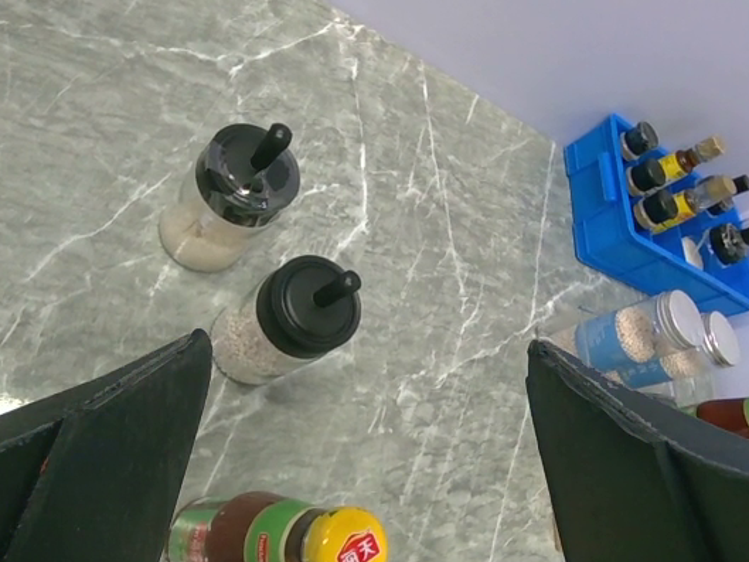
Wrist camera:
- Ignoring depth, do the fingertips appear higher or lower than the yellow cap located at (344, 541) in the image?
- Higher.
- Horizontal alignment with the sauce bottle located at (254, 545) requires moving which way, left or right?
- Left.
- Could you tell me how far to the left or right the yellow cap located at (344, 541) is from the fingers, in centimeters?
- Left: 1.1 centimeters.
